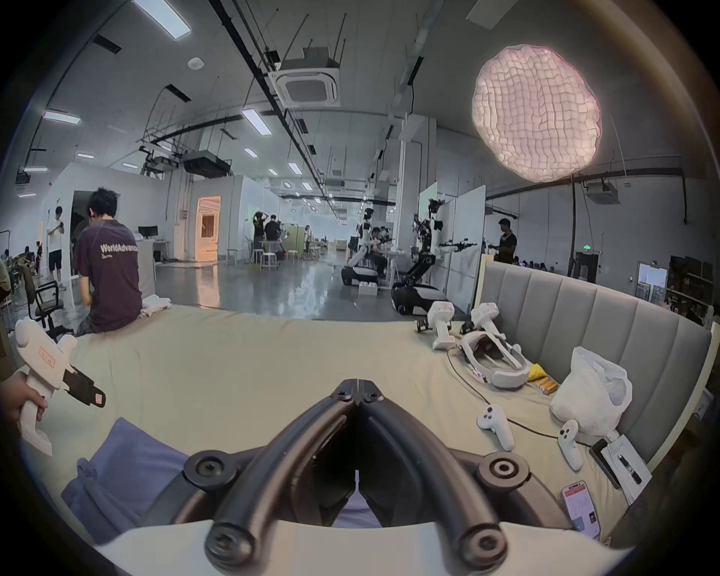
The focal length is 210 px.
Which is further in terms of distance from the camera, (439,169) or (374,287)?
(439,169)

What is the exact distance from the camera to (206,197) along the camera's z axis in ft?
18.102

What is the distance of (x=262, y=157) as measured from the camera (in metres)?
5.899

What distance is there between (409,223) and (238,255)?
5165 mm

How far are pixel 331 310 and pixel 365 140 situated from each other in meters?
6.245

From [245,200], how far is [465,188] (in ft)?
24.184

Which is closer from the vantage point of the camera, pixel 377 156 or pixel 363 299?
pixel 363 299

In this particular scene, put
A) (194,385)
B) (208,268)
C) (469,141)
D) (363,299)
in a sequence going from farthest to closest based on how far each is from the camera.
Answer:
1. (469,141)
2. (208,268)
3. (363,299)
4. (194,385)

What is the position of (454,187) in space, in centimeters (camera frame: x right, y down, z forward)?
(318.1, -339.6, 622.8)

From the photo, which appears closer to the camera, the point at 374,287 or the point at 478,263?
the point at 478,263

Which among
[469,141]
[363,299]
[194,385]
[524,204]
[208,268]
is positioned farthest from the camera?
[524,204]

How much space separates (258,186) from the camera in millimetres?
6360

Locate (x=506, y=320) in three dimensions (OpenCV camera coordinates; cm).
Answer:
(65.1, 14.1, 79.7)

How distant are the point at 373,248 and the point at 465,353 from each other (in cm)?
348.9

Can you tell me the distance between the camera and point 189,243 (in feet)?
18.403

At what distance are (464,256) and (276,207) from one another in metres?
6.233

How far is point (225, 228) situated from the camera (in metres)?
5.821

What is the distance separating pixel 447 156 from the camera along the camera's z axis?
577.4 cm

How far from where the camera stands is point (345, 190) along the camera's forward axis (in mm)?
6911

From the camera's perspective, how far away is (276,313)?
2485 mm

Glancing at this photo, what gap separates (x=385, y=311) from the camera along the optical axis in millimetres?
2741

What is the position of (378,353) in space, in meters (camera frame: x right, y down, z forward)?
(0.065, 0.229, 0.726)

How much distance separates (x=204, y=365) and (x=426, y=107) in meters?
6.534
